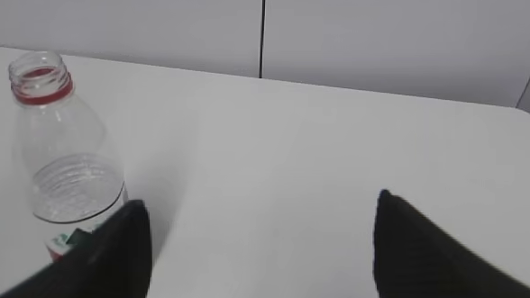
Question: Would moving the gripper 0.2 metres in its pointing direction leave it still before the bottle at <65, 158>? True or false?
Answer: False

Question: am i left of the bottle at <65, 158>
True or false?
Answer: False

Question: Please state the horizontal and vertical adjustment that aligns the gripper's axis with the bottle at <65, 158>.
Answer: Left: 0.115 metres, then down: 0.052 metres

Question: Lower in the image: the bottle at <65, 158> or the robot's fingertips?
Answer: The robot's fingertips

